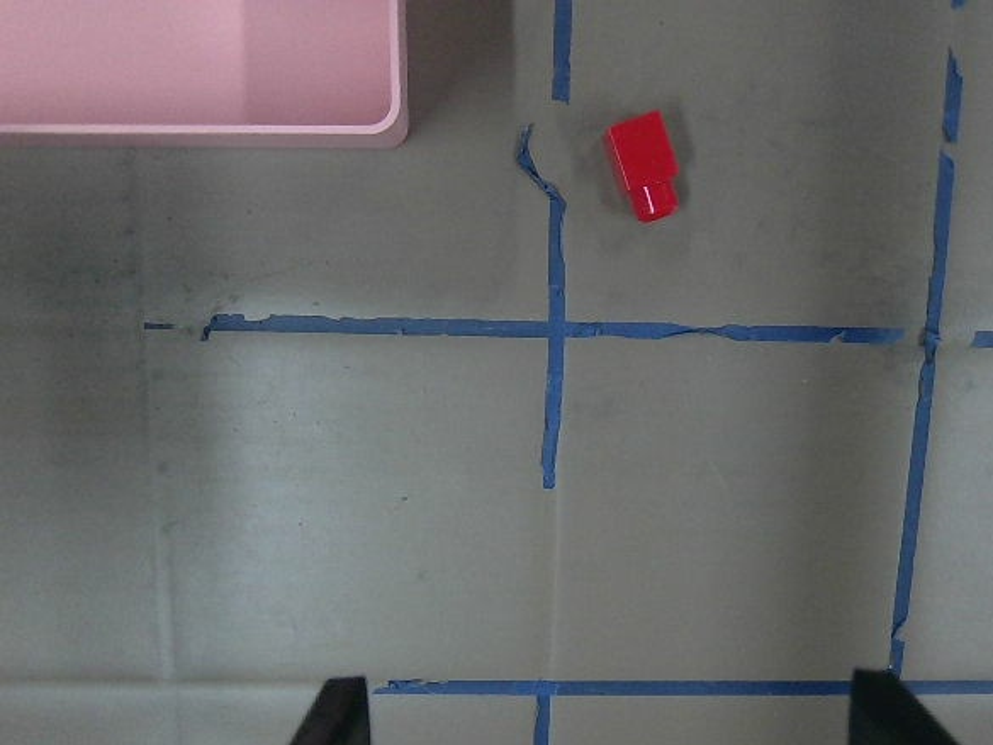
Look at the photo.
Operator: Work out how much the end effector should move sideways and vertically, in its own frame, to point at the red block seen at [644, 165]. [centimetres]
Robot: 4 cm right / 16 cm up.
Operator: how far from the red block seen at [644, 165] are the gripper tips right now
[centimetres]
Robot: 35 cm.
